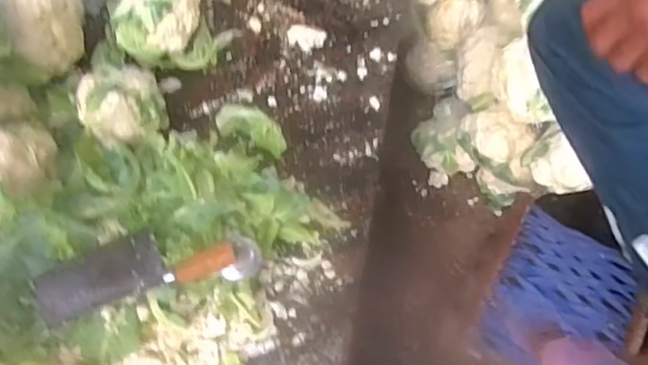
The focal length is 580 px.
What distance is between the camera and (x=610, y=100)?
58.4 centimetres

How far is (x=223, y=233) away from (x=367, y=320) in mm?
458

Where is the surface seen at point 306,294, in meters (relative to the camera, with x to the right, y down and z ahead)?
(-0.026, 0.167, 0.887)

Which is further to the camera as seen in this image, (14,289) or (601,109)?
(14,289)

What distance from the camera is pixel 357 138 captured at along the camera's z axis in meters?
1.020

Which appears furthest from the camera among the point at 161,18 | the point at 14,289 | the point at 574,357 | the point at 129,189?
the point at 161,18

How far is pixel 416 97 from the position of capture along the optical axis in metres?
1.449

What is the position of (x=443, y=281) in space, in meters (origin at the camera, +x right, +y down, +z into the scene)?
(0.255, 0.209, 1.257)

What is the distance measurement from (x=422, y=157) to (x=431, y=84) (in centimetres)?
21.3

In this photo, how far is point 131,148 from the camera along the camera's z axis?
935 mm

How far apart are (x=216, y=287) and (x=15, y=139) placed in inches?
14.70

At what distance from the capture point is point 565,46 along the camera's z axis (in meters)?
0.601

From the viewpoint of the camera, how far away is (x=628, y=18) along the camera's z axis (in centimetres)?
47.7

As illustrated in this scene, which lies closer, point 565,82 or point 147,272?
point 565,82

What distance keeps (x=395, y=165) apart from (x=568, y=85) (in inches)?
31.57

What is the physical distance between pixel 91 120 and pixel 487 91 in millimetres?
742

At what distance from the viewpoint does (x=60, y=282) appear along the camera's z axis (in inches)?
33.06

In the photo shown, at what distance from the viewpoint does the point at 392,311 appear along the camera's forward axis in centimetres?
122.7

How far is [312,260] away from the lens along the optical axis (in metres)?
0.911

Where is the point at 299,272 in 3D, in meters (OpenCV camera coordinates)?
(-0.038, 0.136, 0.902)

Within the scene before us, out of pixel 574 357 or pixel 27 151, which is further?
pixel 27 151

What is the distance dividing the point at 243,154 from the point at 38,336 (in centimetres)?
40.2

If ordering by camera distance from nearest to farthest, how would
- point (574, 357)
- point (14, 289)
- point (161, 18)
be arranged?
1. point (574, 357)
2. point (14, 289)
3. point (161, 18)
